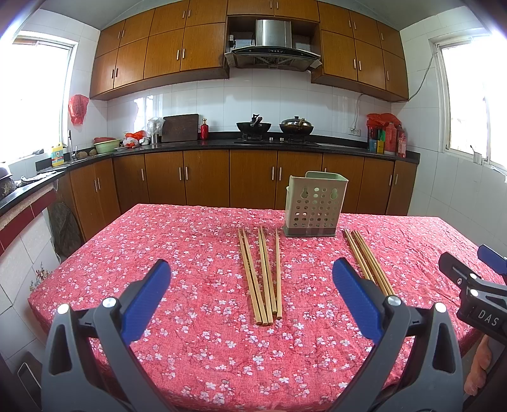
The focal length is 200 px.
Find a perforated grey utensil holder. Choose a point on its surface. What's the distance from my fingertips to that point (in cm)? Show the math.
Where the fingertips would meet: at (252, 257), depth ≈ 13.1 cm
Perforated grey utensil holder: at (314, 201), depth ≈ 42.3 cm
Ahead = object depth − fingertip depth = 42.3 − 13.1 = 29.2 cm
Right of the fingertips ≈ 13.8 cm
Down from the fingertips ≈ -4.8 cm
Total distance = √(ahead² + right² + down²) = √(29.2² + 13.8² + (-4.8)²) = 32.7 cm
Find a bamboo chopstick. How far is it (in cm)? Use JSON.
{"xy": [241, 246], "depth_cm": 40.5}
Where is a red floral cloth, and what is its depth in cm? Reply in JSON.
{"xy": [203, 349], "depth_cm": 18.5}
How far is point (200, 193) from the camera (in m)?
1.628
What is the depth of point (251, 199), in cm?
165.5
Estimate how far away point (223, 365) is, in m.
0.167
